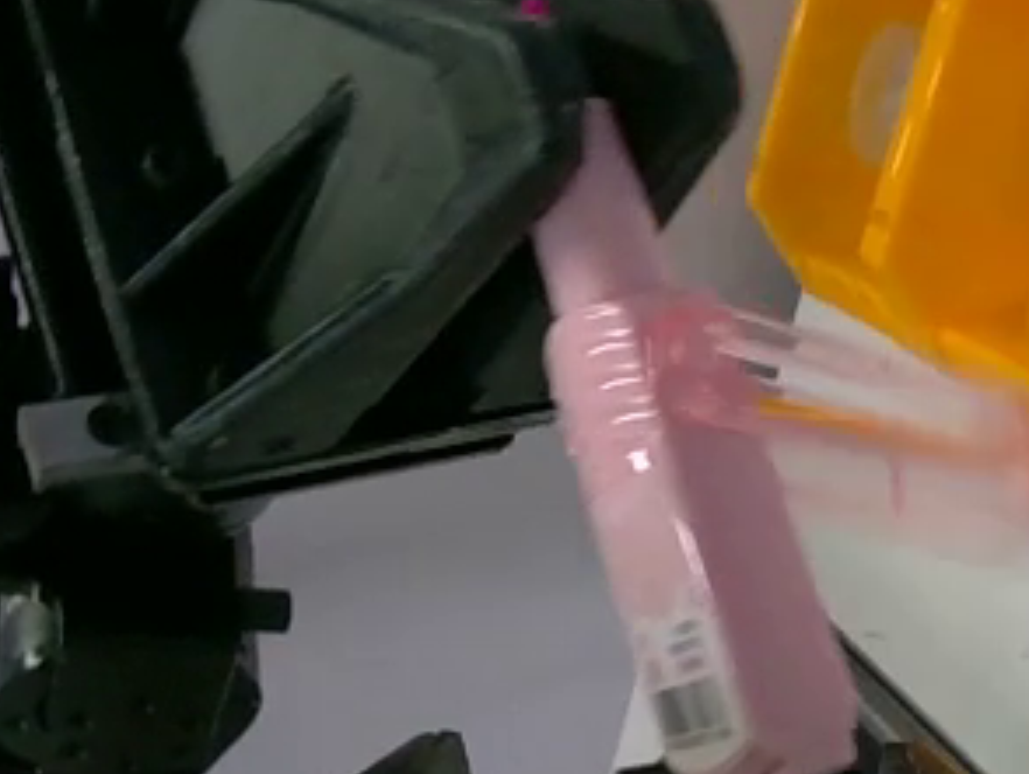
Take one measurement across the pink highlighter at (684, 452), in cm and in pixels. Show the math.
Physical size ≈ 1.7 cm
Edge pixels: (581, 484), (762, 429)
Size in the image = √((762 − 581)² + (484 − 429)²) = 189 px
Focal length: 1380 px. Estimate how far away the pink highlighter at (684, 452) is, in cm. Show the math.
Distance = focal length × physical size ÷ size in the image = 1380 × 1.7 ÷ 189 = 12.4 cm
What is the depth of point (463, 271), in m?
0.133
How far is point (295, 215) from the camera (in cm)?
15.6
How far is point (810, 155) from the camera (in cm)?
63.4
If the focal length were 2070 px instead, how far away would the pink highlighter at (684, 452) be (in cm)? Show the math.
Distance = focal length × physical size ÷ size in the image = 2070 × 1.7 ÷ 189 = 18.6 cm
